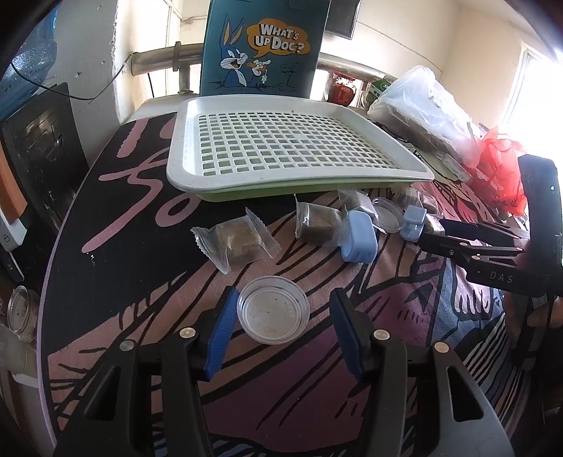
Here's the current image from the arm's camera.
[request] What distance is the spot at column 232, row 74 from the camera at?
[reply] Estimated at 357 millimeters.
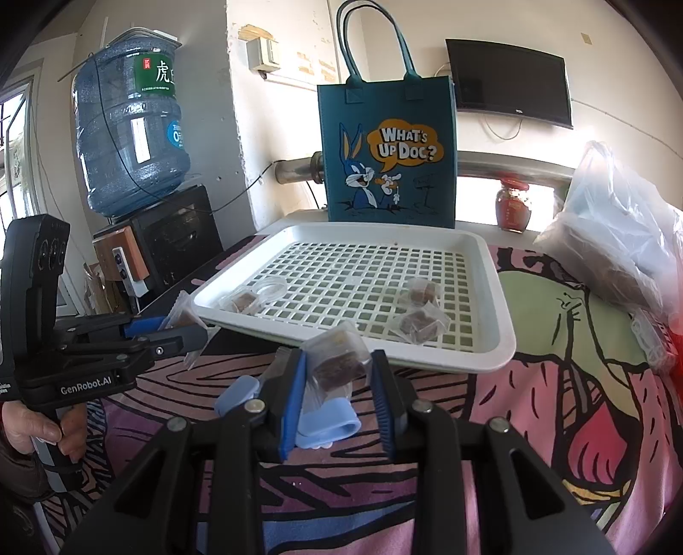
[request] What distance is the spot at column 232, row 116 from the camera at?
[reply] Estimated at 447 millimeters.
